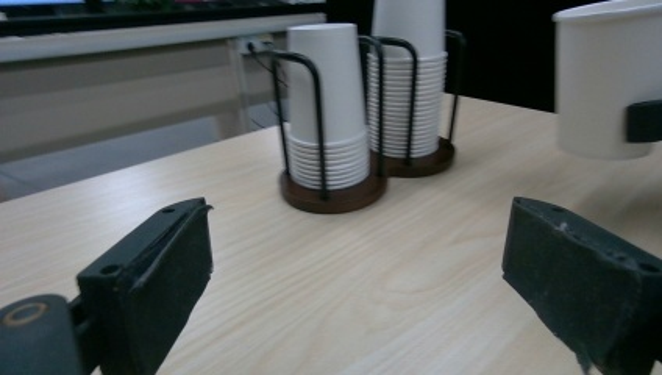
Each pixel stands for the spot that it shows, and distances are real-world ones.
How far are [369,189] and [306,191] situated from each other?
0.056m

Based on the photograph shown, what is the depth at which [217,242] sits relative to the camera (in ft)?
0.866

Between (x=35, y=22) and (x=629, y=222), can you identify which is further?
(x=35, y=22)

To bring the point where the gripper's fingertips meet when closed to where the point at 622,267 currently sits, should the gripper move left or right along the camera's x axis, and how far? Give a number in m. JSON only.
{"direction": "right", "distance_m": 0.042}

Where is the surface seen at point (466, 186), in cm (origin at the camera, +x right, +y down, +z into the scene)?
(12.7, -0.1, 32.1)

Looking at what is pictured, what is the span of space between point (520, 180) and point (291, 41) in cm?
24.7

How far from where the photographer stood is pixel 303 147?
290 millimetres

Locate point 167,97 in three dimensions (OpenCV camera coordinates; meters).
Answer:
(-0.693, -0.383, 1.427)

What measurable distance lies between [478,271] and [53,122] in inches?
60.51

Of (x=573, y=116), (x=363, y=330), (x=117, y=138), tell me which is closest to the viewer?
(x=363, y=330)

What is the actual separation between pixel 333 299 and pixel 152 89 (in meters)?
1.460

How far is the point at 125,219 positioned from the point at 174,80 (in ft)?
4.269

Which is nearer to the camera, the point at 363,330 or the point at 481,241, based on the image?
the point at 363,330

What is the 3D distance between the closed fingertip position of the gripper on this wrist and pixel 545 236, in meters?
0.054

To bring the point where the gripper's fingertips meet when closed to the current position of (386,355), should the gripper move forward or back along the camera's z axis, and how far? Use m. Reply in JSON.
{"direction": "forward", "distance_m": 0.062}

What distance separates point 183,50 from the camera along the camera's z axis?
1.386 m

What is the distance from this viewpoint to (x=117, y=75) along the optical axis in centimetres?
129.3

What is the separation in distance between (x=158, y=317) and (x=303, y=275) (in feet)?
0.540

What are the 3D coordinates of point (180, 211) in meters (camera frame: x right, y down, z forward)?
(-0.038, 0.006, 0.085)

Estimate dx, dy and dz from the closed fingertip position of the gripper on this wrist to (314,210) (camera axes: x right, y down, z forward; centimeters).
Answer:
(-2.4, 1.1, 17.7)

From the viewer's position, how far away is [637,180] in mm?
315

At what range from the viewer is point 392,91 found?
1.059ft

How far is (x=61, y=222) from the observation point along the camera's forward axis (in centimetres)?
30.0

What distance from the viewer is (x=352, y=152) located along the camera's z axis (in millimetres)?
291

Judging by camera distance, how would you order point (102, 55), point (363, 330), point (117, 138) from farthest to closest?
point (117, 138) → point (102, 55) → point (363, 330)

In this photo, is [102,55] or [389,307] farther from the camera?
[102,55]

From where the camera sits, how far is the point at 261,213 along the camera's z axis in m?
0.297
